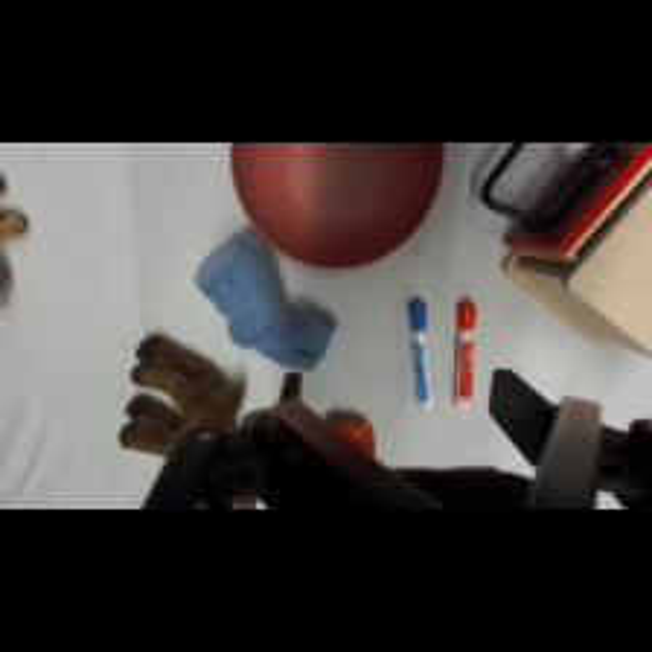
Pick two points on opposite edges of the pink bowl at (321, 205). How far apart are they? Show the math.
Actual size ≈ 15.9 cm
Edge pixels: (245, 205), (429, 205)
Apparent size = 429 − 245 = 184 px
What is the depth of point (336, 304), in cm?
38.0
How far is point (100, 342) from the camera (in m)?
0.391
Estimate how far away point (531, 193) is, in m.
0.350
